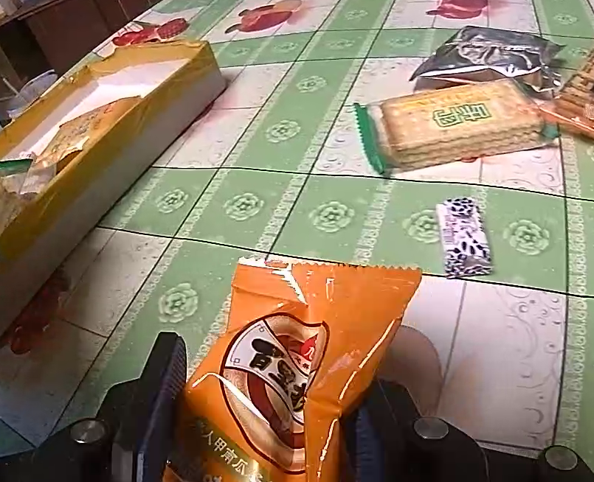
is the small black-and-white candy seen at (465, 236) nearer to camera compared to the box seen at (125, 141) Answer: Yes
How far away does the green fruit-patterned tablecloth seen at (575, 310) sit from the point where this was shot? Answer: 16.2 centimeters
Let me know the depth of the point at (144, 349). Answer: 20.2 centimeters
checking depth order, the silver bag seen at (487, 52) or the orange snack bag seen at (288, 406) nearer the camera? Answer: The orange snack bag
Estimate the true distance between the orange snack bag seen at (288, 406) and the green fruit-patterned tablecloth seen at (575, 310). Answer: 13.6 centimeters
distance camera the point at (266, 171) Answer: 26.8 centimeters
